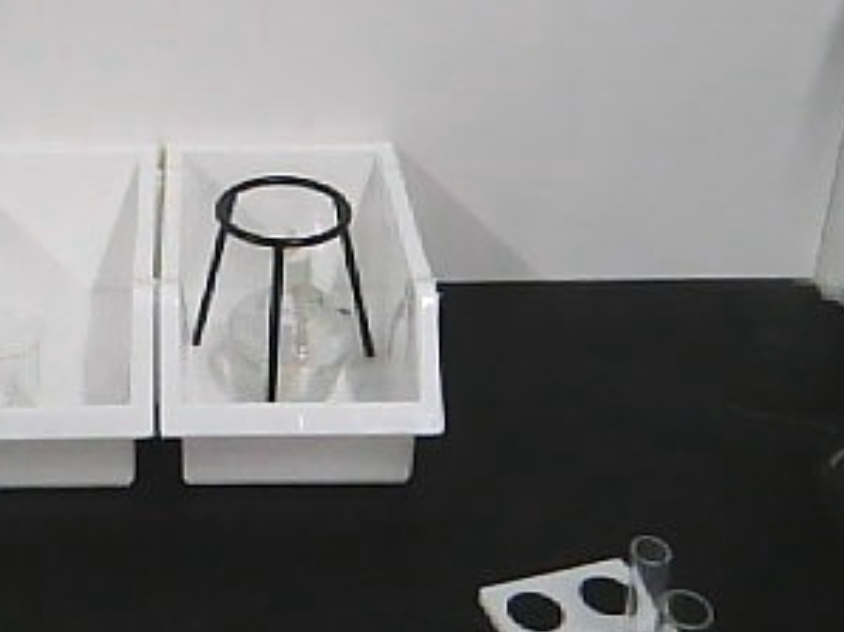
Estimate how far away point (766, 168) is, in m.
0.96
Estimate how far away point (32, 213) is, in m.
0.94
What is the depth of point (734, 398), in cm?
87.6
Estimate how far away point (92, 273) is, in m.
0.96
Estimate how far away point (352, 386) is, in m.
0.88
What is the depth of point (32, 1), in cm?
89.5
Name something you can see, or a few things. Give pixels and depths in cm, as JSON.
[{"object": "clear glass flask", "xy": [318, 341], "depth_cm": 86.3}, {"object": "black wire tripod stand", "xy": [278, 213], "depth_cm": 94.5}]
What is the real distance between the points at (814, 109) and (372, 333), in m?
0.34
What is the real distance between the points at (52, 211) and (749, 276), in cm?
50.0
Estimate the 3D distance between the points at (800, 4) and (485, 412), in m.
0.34
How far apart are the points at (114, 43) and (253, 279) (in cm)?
19.3
